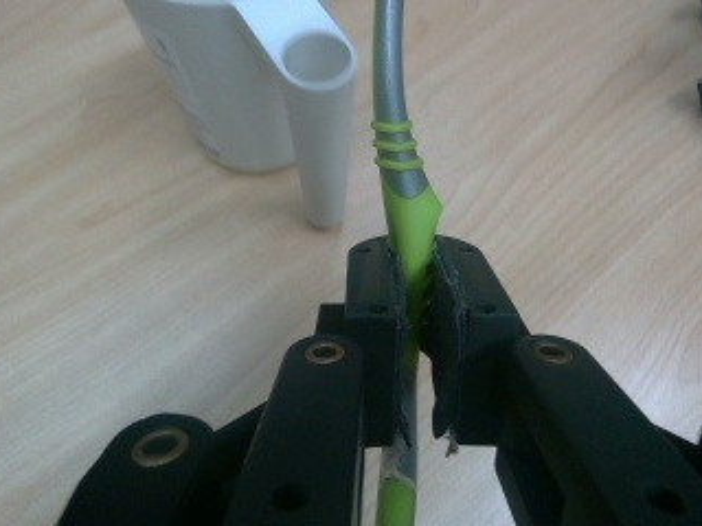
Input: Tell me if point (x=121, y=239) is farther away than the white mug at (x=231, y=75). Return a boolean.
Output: true
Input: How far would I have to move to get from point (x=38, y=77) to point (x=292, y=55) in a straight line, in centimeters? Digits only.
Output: 18.8
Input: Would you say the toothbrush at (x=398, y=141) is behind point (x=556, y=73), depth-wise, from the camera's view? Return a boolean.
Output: false
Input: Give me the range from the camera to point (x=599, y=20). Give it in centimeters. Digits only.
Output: 28.1
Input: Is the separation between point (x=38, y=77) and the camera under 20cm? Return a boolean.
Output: false
